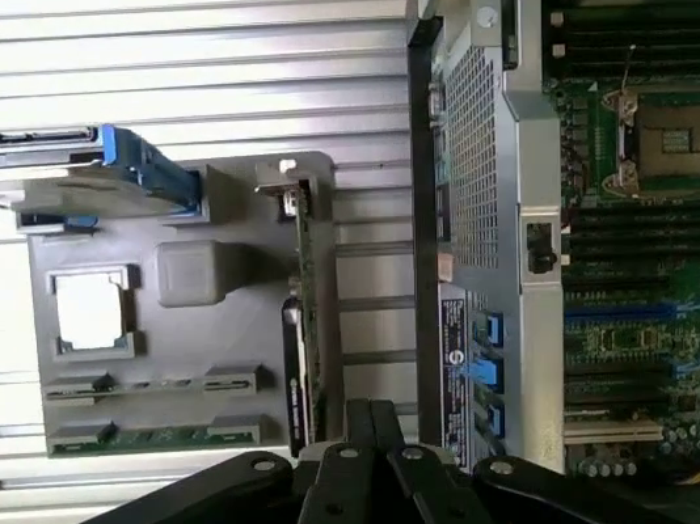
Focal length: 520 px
depth from camera for the ram near (154, 440)
I need it in cm. Just the number.
Answer:
34.6
I'd like the distance from the camera to the surface at (16, 17). I need it in cm. Just the number.
Answer:
36.6
Tell me the distance between the camera and the surface at (654, 233). I need it in cm. Just the number.
Answer:
36.3
In terms of distance from the camera, does the surface at (614, 51) exceed the surface at (355, 468)? Write 1 for yes and 0 for no.
Answer:
1
So is the surface at (616, 444) further from the camera than 90 cm, would you say? Write 1 for yes and 0 for no.
Answer:
0
